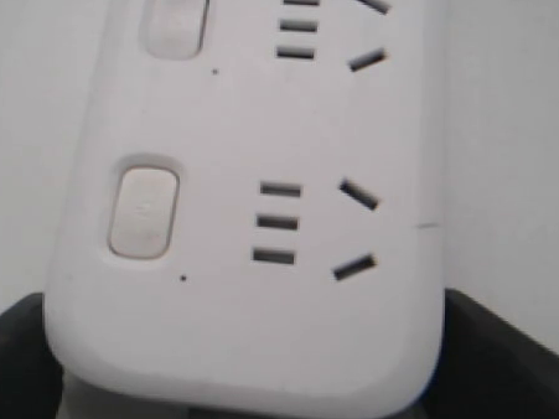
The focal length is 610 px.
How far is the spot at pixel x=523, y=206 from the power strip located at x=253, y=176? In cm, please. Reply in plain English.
From the spot at pixel x=523, y=206 to the power strip located at x=253, y=176 it is 7.5cm.

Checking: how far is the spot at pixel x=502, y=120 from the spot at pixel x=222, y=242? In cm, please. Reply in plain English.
The spot at pixel x=502, y=120 and the spot at pixel x=222, y=242 sit about 8.8cm from each other.

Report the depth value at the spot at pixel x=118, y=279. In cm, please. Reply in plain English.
Measured from the camera, the spot at pixel x=118, y=279 is 9.3cm away.

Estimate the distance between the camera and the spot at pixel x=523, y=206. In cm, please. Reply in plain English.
Looking through the camera, the spot at pixel x=523, y=206 is about 14.4cm away.

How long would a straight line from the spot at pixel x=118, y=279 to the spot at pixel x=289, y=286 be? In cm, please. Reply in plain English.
The real-world distance between the spot at pixel x=118, y=279 and the spot at pixel x=289, y=286 is approximately 2.6cm.

